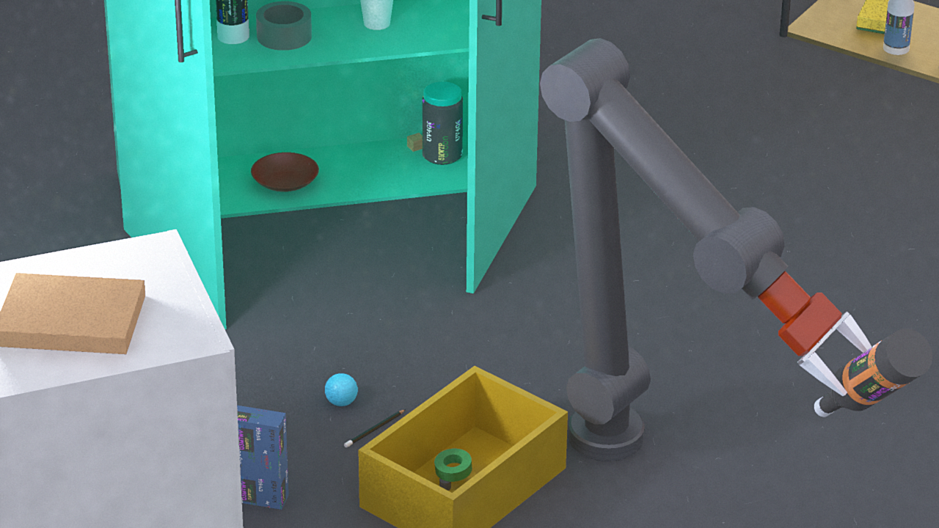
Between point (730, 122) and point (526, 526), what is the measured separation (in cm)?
134.9

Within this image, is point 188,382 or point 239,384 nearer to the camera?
point 188,382

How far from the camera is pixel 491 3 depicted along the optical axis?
15.280 ft

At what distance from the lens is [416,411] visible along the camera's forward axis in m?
4.431

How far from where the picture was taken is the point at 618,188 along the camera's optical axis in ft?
17.129

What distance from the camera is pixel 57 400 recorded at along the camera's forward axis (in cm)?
367.1

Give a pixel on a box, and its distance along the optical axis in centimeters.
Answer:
(70, 312), 375.3 centimeters

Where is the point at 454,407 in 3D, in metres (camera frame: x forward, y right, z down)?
(4.509, -0.025, 0.243)

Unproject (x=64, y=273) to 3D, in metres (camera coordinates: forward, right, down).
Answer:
(3.882, -0.590, 0.014)

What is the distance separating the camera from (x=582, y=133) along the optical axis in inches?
166.34

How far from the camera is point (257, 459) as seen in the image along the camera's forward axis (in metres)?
4.354

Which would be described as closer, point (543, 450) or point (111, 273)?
point (111, 273)

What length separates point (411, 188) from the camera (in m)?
5.202

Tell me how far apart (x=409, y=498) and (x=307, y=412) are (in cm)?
37.9

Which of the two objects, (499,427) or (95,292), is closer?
(95,292)

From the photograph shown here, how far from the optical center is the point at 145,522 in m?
3.843

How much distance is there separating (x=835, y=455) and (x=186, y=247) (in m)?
1.223

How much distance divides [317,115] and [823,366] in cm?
152.3
